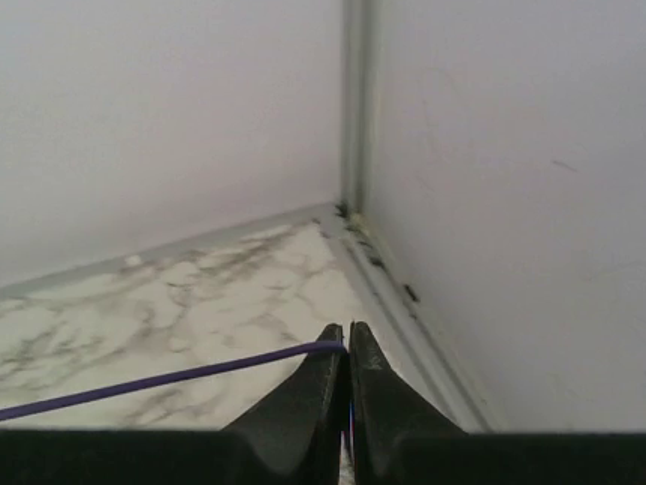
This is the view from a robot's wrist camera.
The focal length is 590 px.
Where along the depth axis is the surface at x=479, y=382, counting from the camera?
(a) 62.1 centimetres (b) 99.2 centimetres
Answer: (a)
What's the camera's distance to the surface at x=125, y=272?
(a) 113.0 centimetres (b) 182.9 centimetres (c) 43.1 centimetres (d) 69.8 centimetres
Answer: (d)
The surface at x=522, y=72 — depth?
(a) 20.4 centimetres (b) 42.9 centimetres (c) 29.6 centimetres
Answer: (b)
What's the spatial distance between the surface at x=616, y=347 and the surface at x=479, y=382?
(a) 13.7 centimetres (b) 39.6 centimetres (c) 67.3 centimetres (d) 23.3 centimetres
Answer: (d)
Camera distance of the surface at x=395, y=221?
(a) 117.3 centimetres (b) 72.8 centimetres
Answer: (b)
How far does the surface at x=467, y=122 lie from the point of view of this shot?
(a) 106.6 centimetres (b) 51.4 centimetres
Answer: (b)
